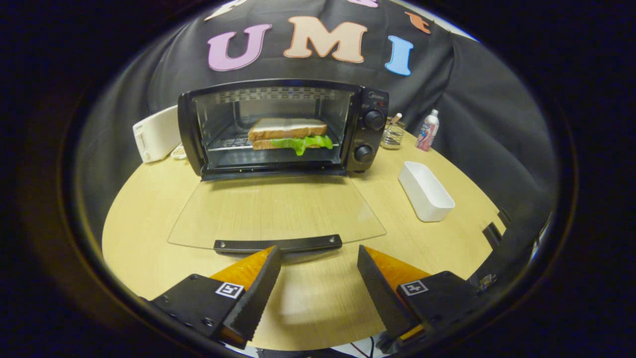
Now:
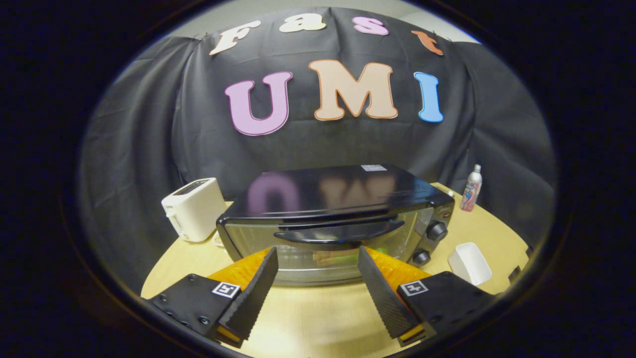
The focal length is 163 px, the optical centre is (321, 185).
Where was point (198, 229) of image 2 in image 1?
[161, 147]
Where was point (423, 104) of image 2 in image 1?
[391, 58]
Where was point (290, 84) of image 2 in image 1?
[268, 33]
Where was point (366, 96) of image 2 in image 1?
[336, 44]
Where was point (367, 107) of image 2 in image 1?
[335, 51]
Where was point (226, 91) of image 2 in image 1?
[209, 41]
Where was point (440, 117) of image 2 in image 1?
[407, 72]
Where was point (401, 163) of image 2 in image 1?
hidden
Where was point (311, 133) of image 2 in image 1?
[278, 67]
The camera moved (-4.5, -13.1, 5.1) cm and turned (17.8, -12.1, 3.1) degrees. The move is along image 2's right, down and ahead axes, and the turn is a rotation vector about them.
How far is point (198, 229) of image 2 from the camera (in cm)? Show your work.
In image 1: (161, 147)
Lens distortion: too large to triangulate
Estimated depth ≈ 33.6 cm
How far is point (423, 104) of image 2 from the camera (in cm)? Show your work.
In image 1: (391, 58)
Lens distortion: too large to triangulate
Estimated depth ≈ 55.9 cm
